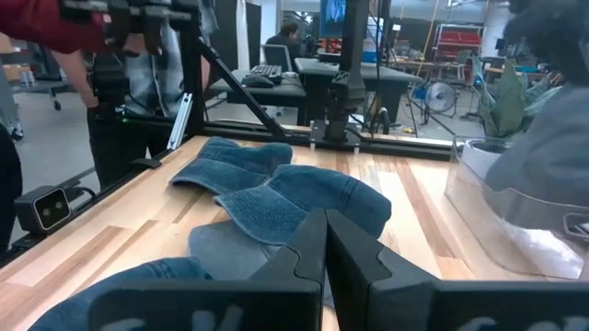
How far the fingers are from the blue hat at [230, 168]? Answer: ~424 mm.
